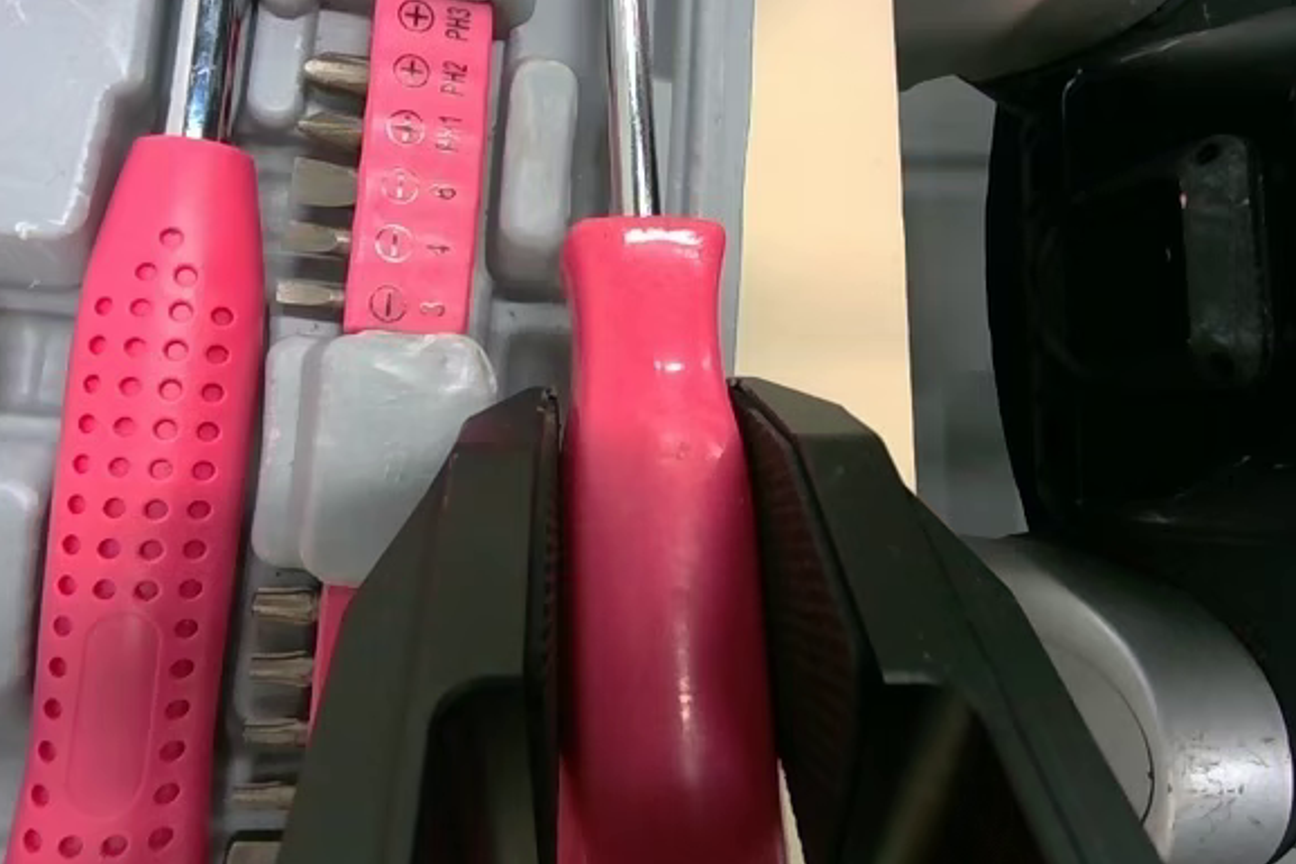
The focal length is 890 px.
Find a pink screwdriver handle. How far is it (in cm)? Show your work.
Pixel: (165, 366)
Opposite edges: (51, 500), (239, 520)
Size in pixels = sqrt((239 - 51)^2 + (520 - 500)^2) = 189 px
True size: about 2.1 cm
Distance = focal length * true size / size in pixels = 890 * 2.1 / 189 = 9.9 cm
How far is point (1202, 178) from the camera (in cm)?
19.3
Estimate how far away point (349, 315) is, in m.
0.111
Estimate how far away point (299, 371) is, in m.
0.110
